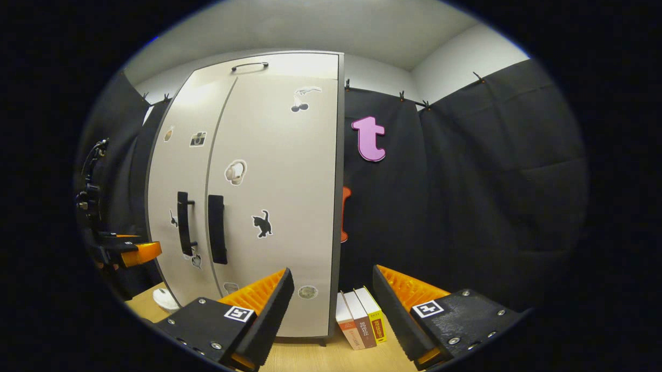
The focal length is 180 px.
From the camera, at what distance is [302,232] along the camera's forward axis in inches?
12.17

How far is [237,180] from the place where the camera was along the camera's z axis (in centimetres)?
28.2

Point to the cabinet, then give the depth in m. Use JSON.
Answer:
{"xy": [273, 179], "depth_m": 0.303}

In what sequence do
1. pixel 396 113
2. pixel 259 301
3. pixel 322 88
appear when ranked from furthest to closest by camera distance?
pixel 396 113, pixel 322 88, pixel 259 301

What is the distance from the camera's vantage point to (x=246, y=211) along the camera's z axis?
28.2 cm

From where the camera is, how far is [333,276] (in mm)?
321

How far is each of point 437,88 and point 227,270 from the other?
94.73 inches

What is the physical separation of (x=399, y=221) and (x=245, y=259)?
0.767m

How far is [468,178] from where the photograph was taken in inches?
26.13

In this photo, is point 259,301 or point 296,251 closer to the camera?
point 259,301

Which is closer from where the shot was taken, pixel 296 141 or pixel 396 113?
pixel 296 141

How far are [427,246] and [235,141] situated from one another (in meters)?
1.007

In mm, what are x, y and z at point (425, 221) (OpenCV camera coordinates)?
(526, 225, 841)

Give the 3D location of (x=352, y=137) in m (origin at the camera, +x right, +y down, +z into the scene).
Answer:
(0.118, -0.295, 0.891)

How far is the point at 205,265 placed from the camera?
25.2cm

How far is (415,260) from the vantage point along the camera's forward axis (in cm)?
80.1

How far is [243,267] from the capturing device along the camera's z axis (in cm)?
27.0

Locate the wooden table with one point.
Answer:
(317, 359)

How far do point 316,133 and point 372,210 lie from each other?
615 mm
